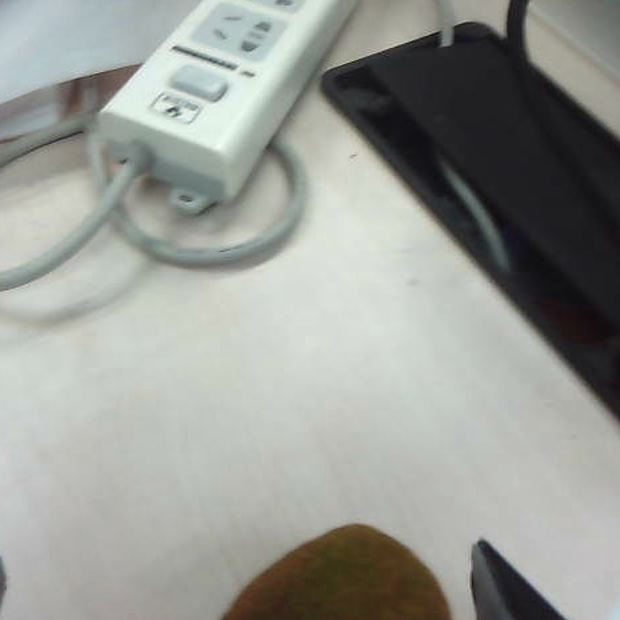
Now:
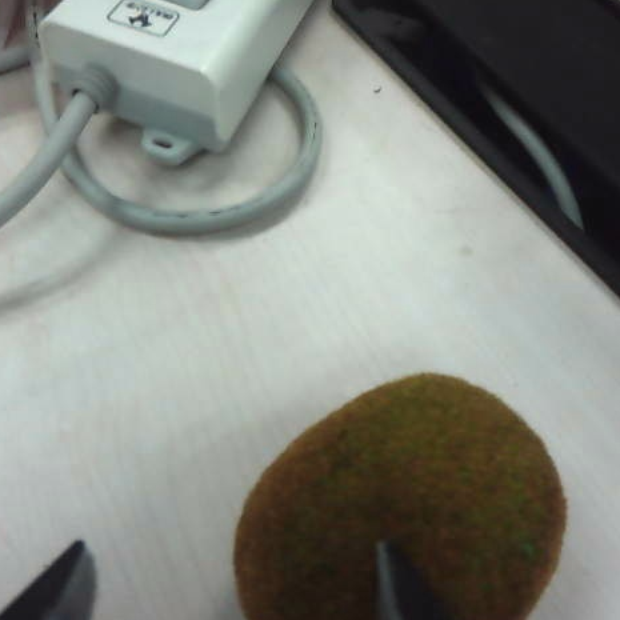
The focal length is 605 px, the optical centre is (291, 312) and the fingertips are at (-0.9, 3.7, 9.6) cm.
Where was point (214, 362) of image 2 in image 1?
[219, 363]
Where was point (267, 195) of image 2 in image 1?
[263, 237]
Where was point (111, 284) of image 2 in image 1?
[143, 303]
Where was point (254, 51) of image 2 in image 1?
[256, 131]
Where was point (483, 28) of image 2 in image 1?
[438, 108]
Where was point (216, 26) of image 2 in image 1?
[228, 115]
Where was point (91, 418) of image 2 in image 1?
[126, 402]
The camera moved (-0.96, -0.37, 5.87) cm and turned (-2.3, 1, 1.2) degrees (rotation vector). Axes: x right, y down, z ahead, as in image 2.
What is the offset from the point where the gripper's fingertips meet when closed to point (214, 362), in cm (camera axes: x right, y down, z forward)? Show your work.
In image 1: (219, 363)
Lens distortion: small
Without the rotation = (219, 363) rotated by (2.3, -1, -1.2) degrees = (209, 340)
Shift in y = 340 − 362 = -22 px
Pixels from centre = 340 − 312 = 28 px
Depth = (focal length × move down − pixels from centre × move ahead) ÷ shift = (605 × (-0.37) − 28 × 5.87) ÷ (-22) = (-223.85 − 164.36) ÷ (-22) = -388.21 ÷ (-22) = 17.6 cm
Right of the camera = (x − centre x) × depth ÷ focal length = (214 − 291) × 17.6 ÷ 605 = -2.2 cm
Down from the camera = (y − centre y) × depth ÷ focal length = (362 − 312) × 17.6 ÷ 605 = 1.5 cm
From the fingertips = (right, down, depth) − fingertips = (-2.2, 1.5, 17.6) − (-0.9, 3.7, 9.6) = (-1.3, -2.2, 8.0) cm
Would closing now pinch that exact spot? no
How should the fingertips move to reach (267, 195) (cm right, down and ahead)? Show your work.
In image 1: (263, 237)
Lens distortion: small
Without the rotation = (263, 237) rotated by (2.3, -1, -1.2) degrees = (250, 213)
Shift in y = 213 − 195 = 18 px
Pixels from centre = 213 − 312 = -99 px
Depth = (focal length × move down − pixels from centre × move ahead) ÷ shift = (605 × (-0.37) − (-99) × 5.87) ÷ 18 = (-223.85 − (-581.13)) ÷ 18 = 357.28 ÷ 18 = 19.8 cm
Right of the camera = (x − centre x) × depth ÷ focal length = (267 − 291) × 19.8 ÷ 605 = -0.8 cm
Down from the camera = (y − centre y) × depth ÷ focal length = (195 − 312) × 19.8 ÷ 605 = -3.8 cm
From the fingertips = (right, down, depth) − fingertips = (-0.8, -3.8, 19.8) − (-0.9, 3.7, 9.6) = (0.1, -7.5, 10.2) cm
Would closing now pinch that exact spot? no
